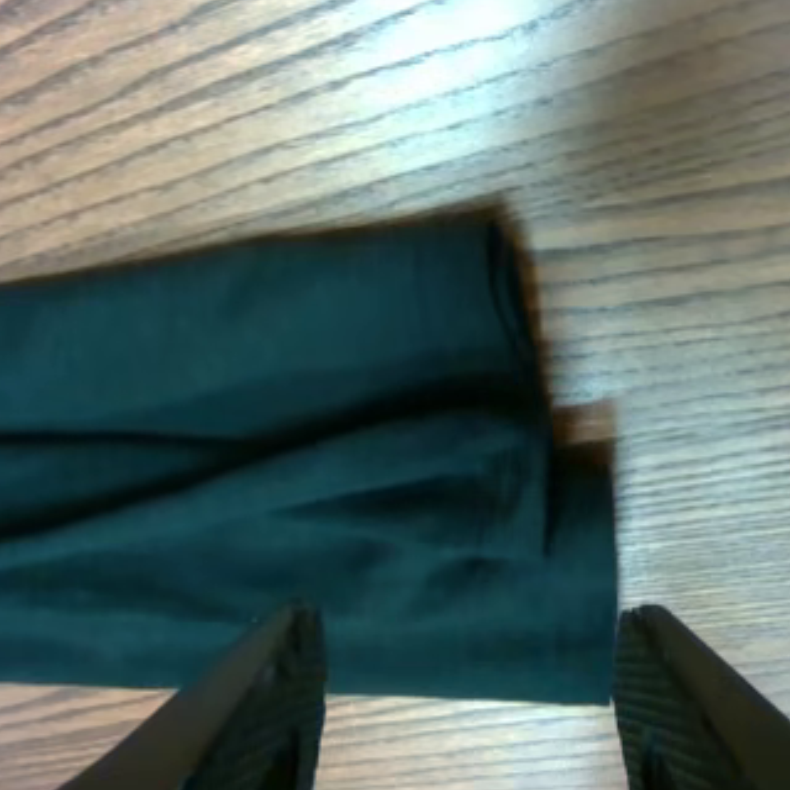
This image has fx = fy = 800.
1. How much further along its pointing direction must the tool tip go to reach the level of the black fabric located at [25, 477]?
That'd be 6.3 inches.
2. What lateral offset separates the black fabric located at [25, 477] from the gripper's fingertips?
For the black fabric located at [25, 477]: 6.0 inches to the left.
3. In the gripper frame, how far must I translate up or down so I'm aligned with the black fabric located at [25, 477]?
The up/down move of the end effector in its own frame that lines it up with the black fabric located at [25, 477] is 3.3 inches down.
